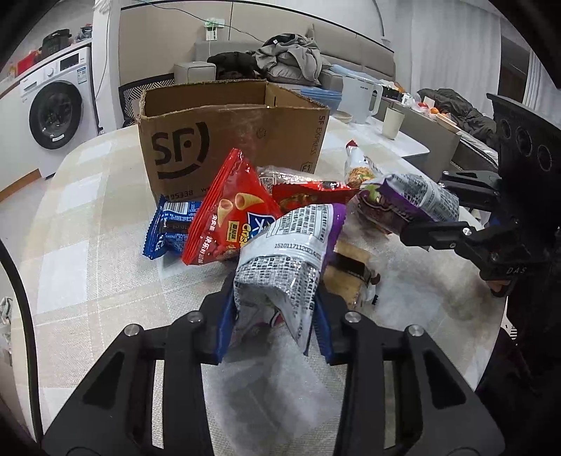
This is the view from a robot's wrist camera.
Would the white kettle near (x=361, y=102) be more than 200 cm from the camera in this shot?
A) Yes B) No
B
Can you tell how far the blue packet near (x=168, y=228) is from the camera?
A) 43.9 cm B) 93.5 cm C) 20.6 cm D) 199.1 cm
C
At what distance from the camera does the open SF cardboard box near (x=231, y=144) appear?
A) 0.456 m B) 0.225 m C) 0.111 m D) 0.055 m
B
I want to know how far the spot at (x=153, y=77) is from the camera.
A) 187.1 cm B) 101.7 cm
A
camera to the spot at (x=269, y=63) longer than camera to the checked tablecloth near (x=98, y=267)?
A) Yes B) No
A
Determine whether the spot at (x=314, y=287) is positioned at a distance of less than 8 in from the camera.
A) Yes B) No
A
